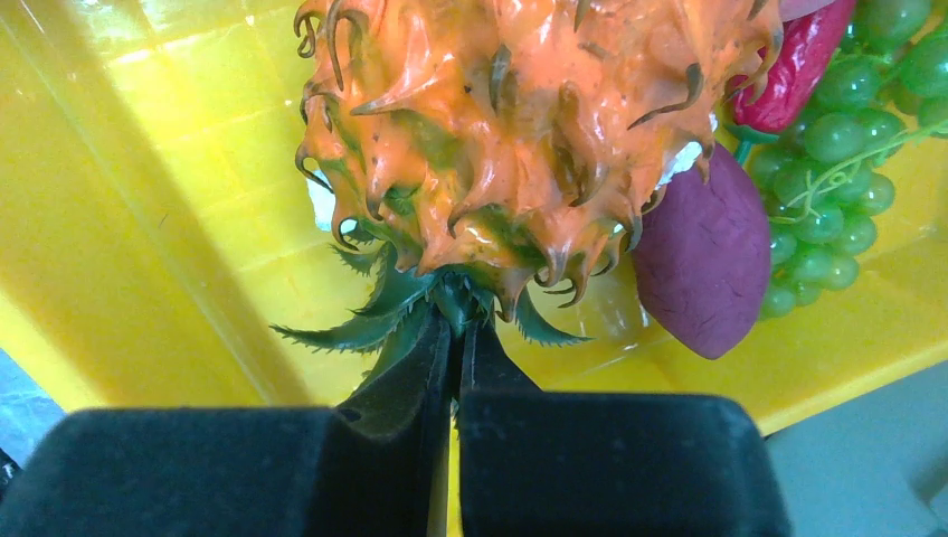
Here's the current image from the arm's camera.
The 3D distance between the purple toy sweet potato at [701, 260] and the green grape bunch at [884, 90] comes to 84 millimeters.
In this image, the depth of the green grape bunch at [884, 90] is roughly 164 millimeters.
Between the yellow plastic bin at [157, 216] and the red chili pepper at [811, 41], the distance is 227 millimeters.
